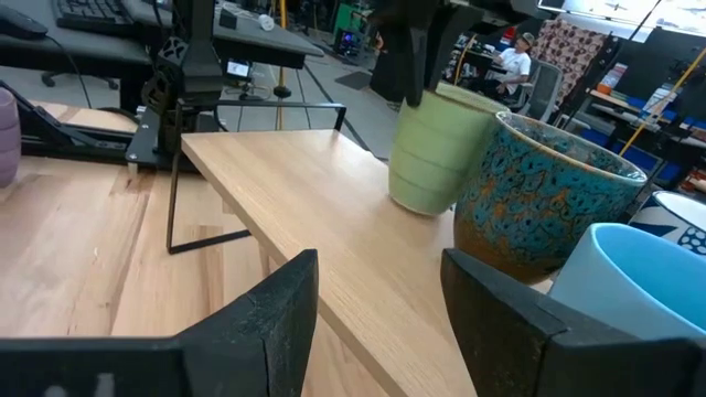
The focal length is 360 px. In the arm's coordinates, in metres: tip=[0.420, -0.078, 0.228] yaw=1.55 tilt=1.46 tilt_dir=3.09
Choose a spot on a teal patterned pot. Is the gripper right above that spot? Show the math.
Teal patterned pot: pixel (539, 193)
Where the gripper would land: below the picture
Error right in the picture ≈ 0.105 m
Error up in the picture ≈ 0.100 m
Picture right, in the arm's axes = (cos(yaw), sin(yaw)) = (cos(1.55), sin(1.55)) = (0.021, 1.000)
Picture up, in the arm's axes = (-sin(yaw), cos(yaw)) = (-1.000, 0.021)
Move = error right × picture right + error up × picture up = 0.105 × (0.021, 1.000) + 0.100 × (-1.000, 0.021) = (-0.098, 0.107) m
Target = tip + move = (0.420, -0.078) + (-0.098, 0.107) = (0.322, 0.029) m
Distance to move = √((-0.098)² + 0.107²) = 0.145 m
Lined up (within 0.02 m)? 0.145 ≥ 0.02, so no
